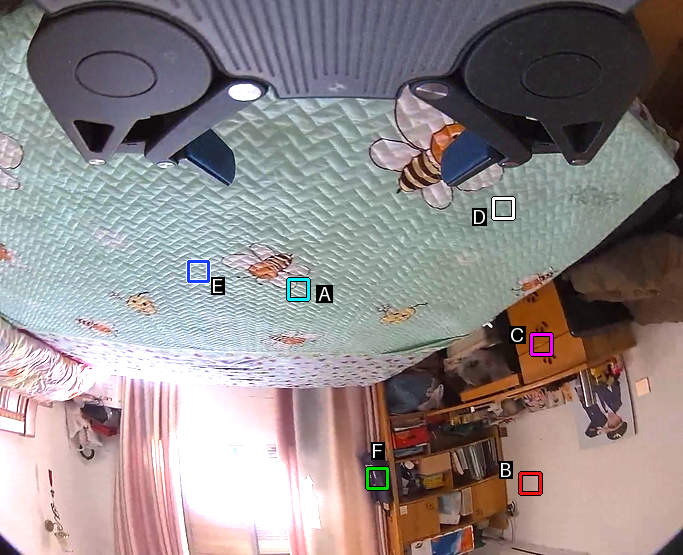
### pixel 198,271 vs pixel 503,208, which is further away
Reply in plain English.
It would be pixel 198,271.

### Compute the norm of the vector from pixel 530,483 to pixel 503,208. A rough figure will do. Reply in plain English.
Best guess: 2.4 m.

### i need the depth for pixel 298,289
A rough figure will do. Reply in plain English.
Depth: 0.6 m.

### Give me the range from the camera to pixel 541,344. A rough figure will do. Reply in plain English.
Depth: 1.2 m.

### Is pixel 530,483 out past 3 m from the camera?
no

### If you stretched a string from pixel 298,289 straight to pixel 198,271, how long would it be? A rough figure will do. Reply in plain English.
Somewhere around 0.2 m.

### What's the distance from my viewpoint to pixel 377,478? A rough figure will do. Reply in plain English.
It's about 1.9 m away.

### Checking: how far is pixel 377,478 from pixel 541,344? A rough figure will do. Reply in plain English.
About 1.5 m, straight-line.

